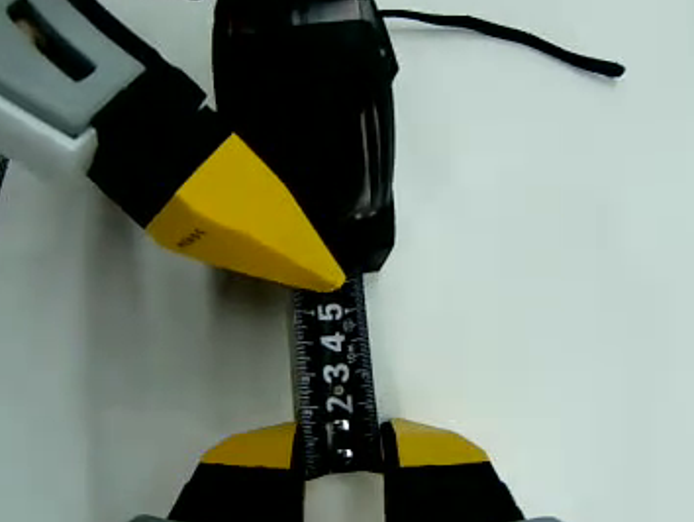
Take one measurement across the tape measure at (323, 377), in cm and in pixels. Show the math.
True span ≈ 2.3 cm
Opposite edges: (294, 381), (370, 372)
Apparent span = √((370 − 294)² + (381 − 372)²) = 77 px
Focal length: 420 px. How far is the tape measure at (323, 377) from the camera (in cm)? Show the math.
Distance = focal length × true span / apparent span = 420 × 2.3 / 77 = 12.5 cm
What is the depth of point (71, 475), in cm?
11.6
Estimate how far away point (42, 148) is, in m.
0.063
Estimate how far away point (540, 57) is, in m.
0.189
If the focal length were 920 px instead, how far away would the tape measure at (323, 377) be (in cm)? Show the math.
Distance = focal length × true span / apparent span = 920 × 2.3 / 77 = 27.5 cm
